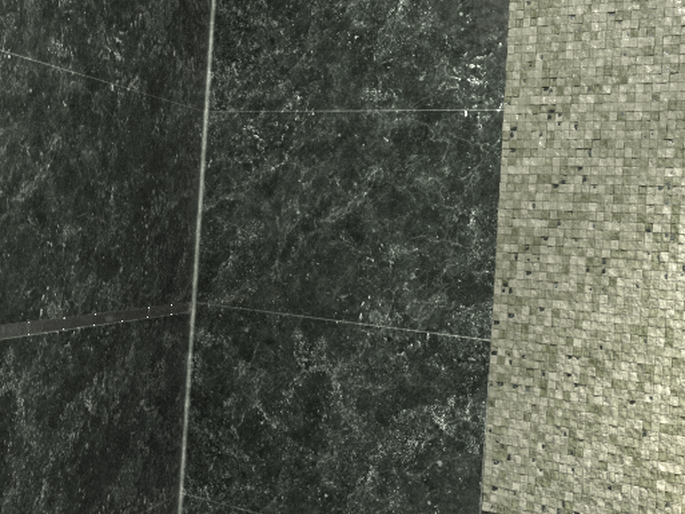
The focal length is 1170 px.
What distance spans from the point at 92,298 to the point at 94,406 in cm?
26

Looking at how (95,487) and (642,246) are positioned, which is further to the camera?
(95,487)

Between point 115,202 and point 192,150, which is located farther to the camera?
point 192,150

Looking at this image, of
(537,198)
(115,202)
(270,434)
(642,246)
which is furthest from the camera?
(270,434)

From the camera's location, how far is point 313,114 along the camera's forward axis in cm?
315

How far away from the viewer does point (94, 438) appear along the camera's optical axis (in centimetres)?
291

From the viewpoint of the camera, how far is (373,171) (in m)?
3.01

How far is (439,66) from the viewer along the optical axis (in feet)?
9.42

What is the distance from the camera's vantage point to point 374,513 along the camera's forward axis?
2.98 m

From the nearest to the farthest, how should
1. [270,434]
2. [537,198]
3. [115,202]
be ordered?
[537,198] < [115,202] < [270,434]

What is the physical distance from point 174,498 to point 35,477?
0.81m

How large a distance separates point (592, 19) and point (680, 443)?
37.9 inches

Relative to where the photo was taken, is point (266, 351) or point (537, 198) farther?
point (266, 351)

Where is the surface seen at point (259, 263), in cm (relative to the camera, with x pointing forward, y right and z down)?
(327, -22, 2)

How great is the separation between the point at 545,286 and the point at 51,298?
1097mm

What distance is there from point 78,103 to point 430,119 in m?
0.83

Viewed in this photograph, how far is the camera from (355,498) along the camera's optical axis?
9.91 ft

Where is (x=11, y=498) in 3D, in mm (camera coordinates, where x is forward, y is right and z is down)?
(2569, -687, 506)

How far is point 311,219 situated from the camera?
3145 mm

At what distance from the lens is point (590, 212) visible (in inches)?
101

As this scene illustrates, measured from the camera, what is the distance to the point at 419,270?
290 cm

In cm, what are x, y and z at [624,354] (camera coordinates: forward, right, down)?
(251, 62, 21)

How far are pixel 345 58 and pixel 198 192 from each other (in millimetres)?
637
